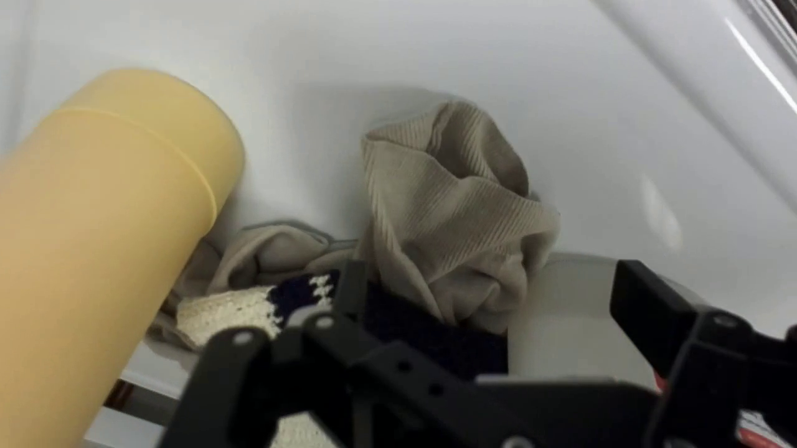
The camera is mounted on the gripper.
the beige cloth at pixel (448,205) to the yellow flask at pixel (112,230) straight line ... 6.5 in
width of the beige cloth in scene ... 4.2 in
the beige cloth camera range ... 10.3 in
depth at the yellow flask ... 7.8 in
